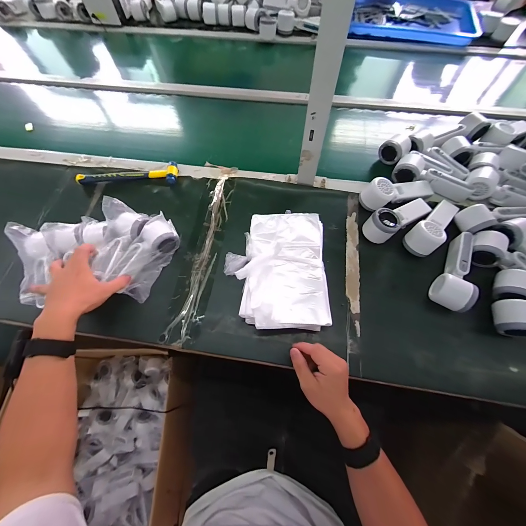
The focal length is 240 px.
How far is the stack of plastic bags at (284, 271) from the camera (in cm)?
46.2
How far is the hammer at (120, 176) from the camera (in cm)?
60.5
